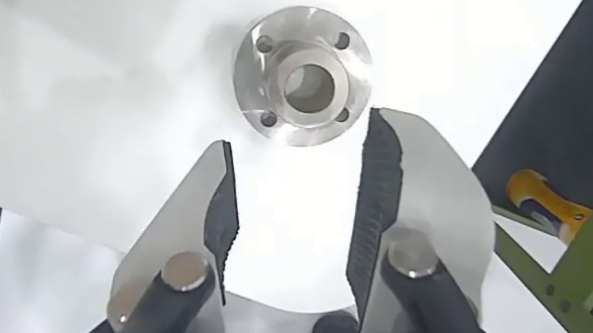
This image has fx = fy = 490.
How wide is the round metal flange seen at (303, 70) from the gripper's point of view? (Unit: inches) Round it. About 2 inches, judging by the image.
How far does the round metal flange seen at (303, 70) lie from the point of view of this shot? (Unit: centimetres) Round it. Close to 19 centimetres.
